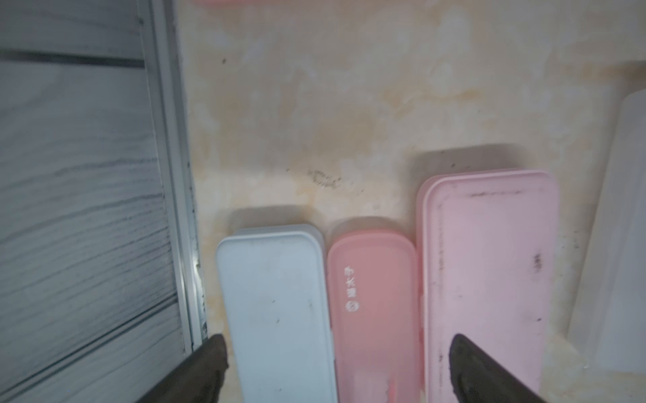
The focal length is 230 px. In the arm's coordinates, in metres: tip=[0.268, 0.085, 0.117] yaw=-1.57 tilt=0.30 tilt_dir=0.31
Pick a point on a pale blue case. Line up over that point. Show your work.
Pale blue case: at (275, 314)
Where the gripper would land: (340, 254)
Error right in the picture ≈ -0.055 m
Error up in the picture ≈ -0.049 m
Picture right, in the arm's axes = (cos(yaw), sin(yaw)) = (cos(-1.57), sin(-1.57)) = (0.001, -1.000)
Picture up, in the arm's axes = (-sin(yaw), cos(yaw)) = (1.000, 0.001)
Move = error right · picture right + error up · picture up = -0.055 · (0.001, -1.000) + (-0.049) · (1.000, 0.001) = (-0.049, 0.055) m
Goal = tip + move = (0.268, 0.085) + (-0.049, 0.055) = (0.219, 0.140) m
Distance to move = √((-0.049)² + 0.055²) = 0.074 m
Lined up to begin with (within 0.02 m)? 0.074 ≥ 0.02, so no
